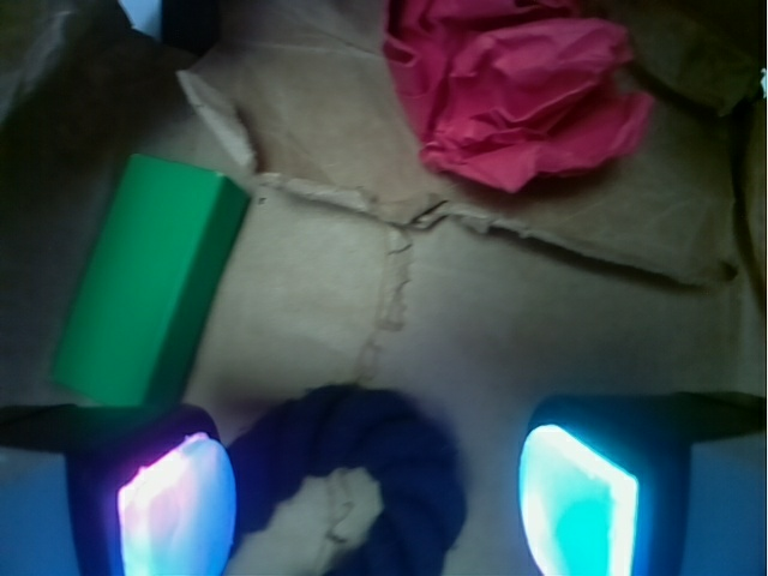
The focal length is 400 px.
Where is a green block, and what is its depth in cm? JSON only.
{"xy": [156, 267], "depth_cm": 9.6}
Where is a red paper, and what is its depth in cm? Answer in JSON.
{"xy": [510, 99], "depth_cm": 7.6}
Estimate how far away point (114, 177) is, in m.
0.112
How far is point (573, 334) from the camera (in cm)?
9.6
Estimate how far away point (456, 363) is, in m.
0.098
